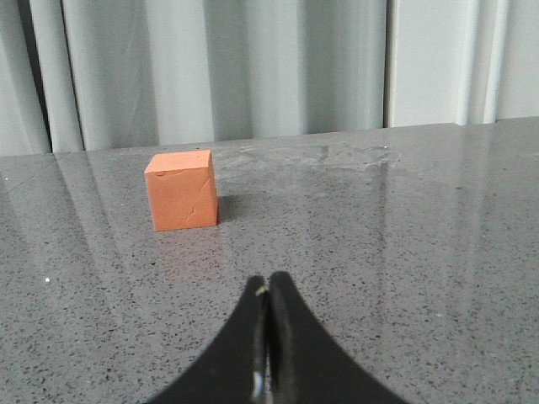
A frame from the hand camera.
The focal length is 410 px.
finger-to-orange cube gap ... 11 in
